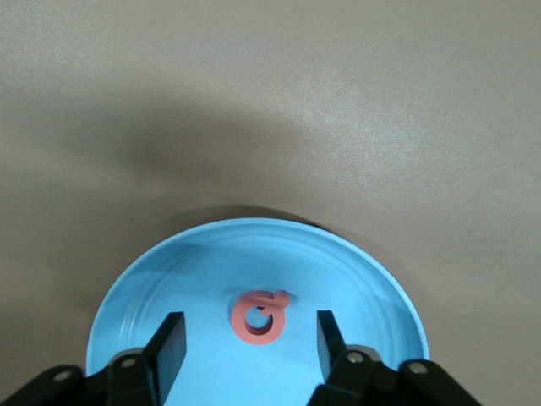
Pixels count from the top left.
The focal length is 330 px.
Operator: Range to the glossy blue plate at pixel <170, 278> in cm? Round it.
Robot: 19 cm
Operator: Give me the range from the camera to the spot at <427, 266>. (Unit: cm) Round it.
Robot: 20 cm
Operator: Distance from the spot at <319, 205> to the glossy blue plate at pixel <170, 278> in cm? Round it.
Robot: 10 cm
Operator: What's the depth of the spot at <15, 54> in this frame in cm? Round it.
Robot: 17 cm
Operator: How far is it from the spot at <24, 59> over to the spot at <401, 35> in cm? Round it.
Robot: 20 cm
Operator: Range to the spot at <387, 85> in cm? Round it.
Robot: 18 cm
